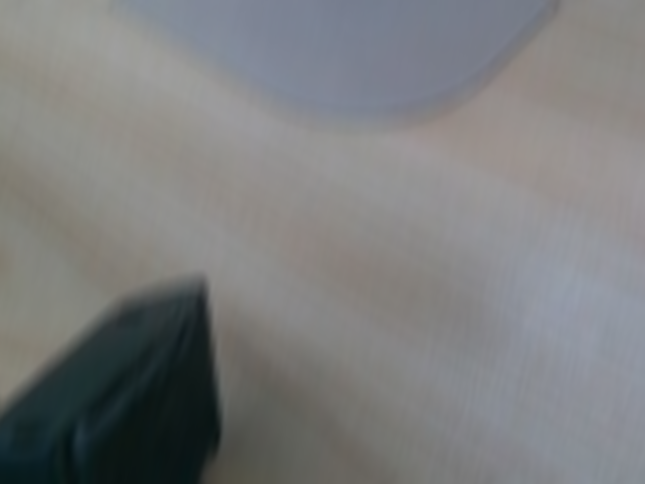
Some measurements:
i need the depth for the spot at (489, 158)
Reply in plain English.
Measured from the camera, the spot at (489, 158) is 12.5 cm away.
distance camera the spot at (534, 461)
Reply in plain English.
The spot at (534, 461) has a depth from the camera of 9.8 cm.
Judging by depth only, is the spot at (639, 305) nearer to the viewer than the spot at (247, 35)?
yes
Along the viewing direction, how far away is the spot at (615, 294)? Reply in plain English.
In this image, the depth of the spot at (615, 294) is roughly 10.9 cm.
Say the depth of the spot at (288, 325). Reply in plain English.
Relative to the camera, the spot at (288, 325) sits at a depth of 11.4 cm.
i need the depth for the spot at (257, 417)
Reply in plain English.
The z-distance from the camera to the spot at (257, 417) is 10.7 cm.
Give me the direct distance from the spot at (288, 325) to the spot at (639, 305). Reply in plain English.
The distance separating the spot at (288, 325) and the spot at (639, 305) is roughly 5.4 cm.
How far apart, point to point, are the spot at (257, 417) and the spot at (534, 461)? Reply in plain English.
The spot at (257, 417) and the spot at (534, 461) sit about 3.9 cm from each other.
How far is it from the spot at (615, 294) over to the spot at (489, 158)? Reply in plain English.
The real-world distance between the spot at (615, 294) and the spot at (489, 158) is approximately 3.2 cm.
